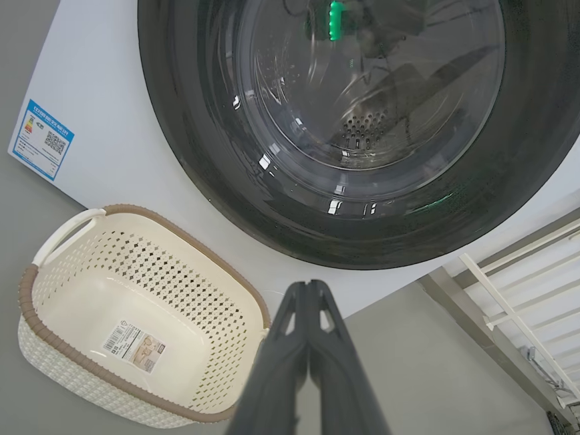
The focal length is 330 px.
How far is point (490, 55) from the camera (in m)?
0.322
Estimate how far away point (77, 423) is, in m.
0.364
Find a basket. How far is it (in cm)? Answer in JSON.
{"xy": [143, 325], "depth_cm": 48.2}
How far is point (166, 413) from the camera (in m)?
0.349
